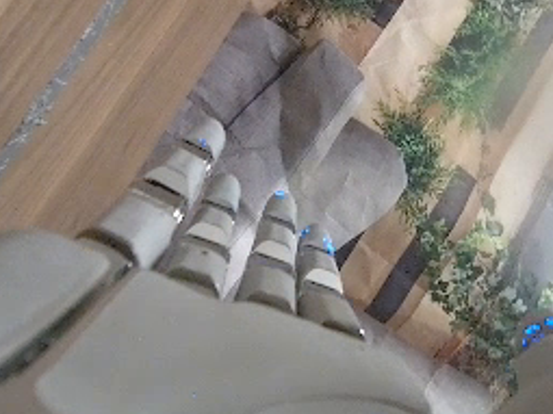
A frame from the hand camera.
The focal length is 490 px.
Taking 0.93 m as the threshold, is pixel (261, 133) beyond it from the camera? Return a boolean.
false

Depth to pixel (365, 128), please.
0.545 m

Depth of pixel (89, 146) from the viewer?
0.367 m

If I'm looking through this camera, how far away is pixel (109, 122)?
0.378 m

Less than 0.7 m between the lens and pixel (37, 200)? Return a boolean.
true

